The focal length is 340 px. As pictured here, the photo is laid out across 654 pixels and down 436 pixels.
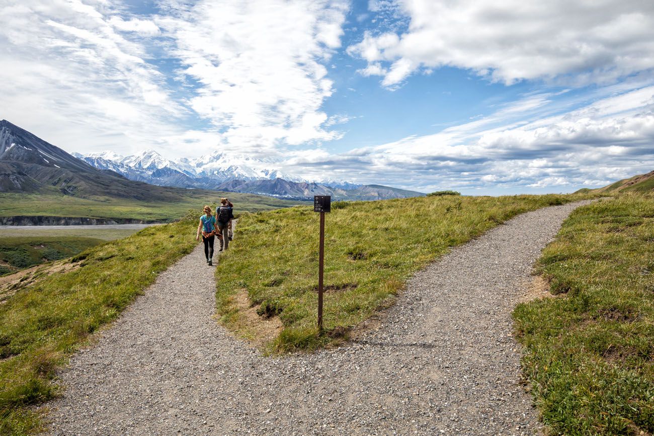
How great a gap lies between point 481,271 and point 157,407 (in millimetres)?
12863

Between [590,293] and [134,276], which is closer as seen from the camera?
[590,293]

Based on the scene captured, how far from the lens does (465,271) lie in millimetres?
14992

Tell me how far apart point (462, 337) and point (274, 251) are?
48.5ft

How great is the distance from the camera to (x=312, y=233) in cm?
2661

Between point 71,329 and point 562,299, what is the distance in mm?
17429

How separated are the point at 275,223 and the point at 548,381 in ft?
95.3

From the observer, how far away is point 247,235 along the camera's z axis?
29.6 metres

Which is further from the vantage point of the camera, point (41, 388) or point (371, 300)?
point (371, 300)

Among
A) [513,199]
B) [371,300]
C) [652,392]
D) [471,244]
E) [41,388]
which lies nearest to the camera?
[652,392]

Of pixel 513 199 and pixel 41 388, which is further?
pixel 513 199

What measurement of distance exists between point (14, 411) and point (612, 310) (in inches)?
607

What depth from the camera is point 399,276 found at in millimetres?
14797

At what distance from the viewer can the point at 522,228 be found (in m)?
22.1

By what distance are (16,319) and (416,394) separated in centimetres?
1764

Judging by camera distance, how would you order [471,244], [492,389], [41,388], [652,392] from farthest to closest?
[471,244]
[41,388]
[492,389]
[652,392]

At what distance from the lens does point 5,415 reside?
8000 millimetres

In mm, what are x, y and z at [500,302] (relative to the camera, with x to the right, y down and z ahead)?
(5925, 2889, 11586)

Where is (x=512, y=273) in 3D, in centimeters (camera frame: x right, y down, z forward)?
(774, 231, 1415)

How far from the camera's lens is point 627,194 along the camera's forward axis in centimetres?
2816

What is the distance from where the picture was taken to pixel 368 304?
12.3 meters

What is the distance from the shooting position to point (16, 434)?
7270mm

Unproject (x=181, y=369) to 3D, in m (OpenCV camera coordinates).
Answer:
(-4.34, 4.54, 10.13)
